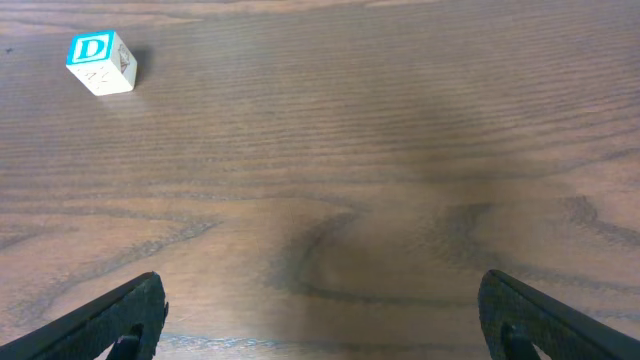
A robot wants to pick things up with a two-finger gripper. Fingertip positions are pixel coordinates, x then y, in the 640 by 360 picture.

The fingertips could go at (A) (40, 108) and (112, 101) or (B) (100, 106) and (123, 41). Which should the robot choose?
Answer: B

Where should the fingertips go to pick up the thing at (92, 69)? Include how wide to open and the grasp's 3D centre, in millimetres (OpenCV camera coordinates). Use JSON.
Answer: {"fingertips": [[90, 113], [129, 35]], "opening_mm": 77, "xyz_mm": [-154, -80, 240]}

